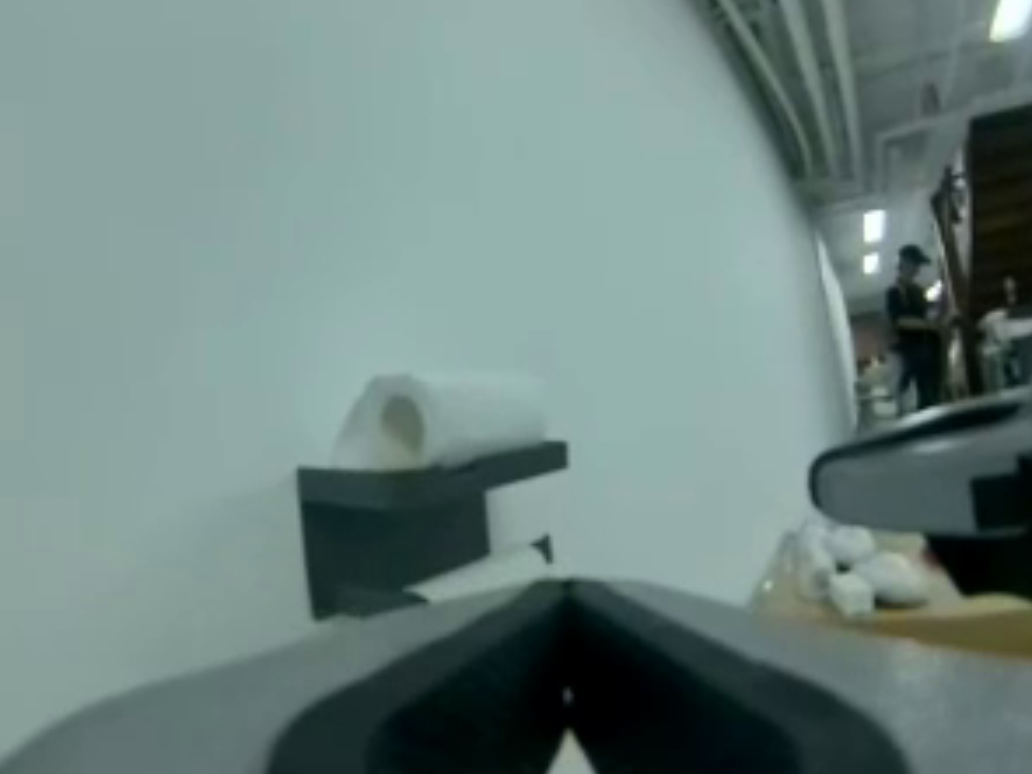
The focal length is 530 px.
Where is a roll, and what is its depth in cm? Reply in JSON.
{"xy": [414, 418], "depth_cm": 28.7}
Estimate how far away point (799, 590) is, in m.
1.045
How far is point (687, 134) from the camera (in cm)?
122.9
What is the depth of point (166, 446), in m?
0.229
